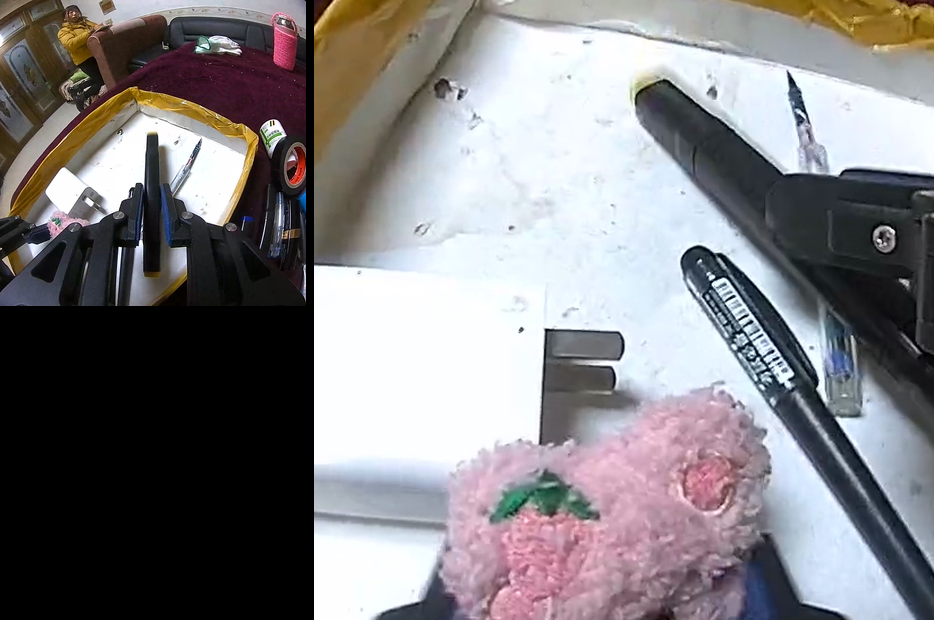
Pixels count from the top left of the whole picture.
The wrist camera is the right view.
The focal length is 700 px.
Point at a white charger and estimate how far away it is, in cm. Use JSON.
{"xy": [381, 395], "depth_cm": 11.7}
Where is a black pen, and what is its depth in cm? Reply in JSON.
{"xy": [800, 418], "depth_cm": 14.9}
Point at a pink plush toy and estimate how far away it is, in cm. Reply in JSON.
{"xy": [607, 566], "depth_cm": 10.0}
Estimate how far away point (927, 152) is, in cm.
21.1
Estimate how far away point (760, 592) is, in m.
0.102
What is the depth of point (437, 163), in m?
0.185
